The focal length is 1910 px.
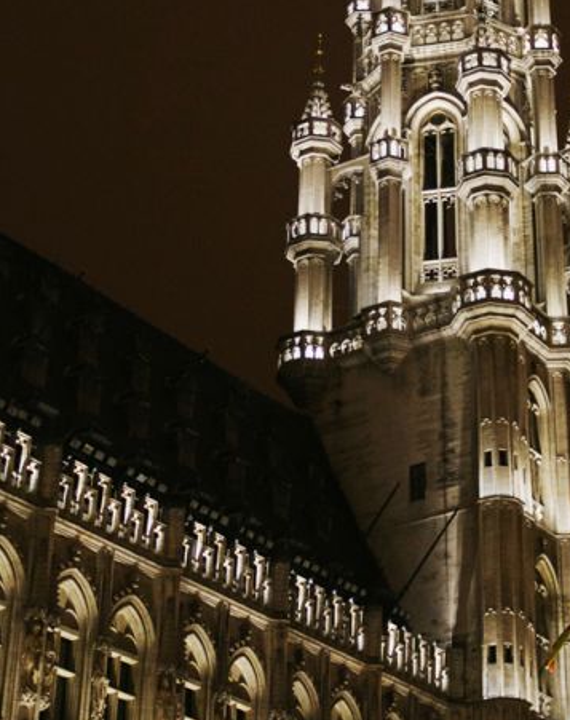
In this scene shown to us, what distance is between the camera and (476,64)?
64885 millimetres

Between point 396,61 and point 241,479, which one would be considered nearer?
point 241,479

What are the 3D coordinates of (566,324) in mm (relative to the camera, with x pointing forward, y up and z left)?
(64053, 1173, -9469)

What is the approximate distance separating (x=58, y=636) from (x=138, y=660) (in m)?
3.14

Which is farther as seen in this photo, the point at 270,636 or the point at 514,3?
the point at 514,3

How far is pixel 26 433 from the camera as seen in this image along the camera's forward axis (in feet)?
148

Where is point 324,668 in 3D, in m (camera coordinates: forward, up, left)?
(51.28, -8.13, -1.07)

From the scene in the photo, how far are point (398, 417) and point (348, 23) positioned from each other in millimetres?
17551

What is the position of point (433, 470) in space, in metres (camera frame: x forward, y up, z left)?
(59.99, -3.44, -4.65)

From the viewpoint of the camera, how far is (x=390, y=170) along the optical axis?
65.2m

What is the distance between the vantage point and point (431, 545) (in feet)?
193

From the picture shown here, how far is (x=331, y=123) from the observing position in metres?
69.9

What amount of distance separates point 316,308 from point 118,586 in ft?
73.9

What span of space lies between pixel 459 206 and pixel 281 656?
20.0 metres

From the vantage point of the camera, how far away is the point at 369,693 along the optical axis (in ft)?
172

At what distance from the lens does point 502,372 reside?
59.3 meters

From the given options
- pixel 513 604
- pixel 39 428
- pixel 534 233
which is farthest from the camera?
pixel 534 233

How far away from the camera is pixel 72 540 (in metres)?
44.3

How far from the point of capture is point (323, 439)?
63283 mm

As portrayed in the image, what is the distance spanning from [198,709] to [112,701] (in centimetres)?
301

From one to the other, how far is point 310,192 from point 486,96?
8.02 metres

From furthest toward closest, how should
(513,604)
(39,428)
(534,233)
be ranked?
1. (534,233)
2. (513,604)
3. (39,428)

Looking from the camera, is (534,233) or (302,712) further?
(534,233)
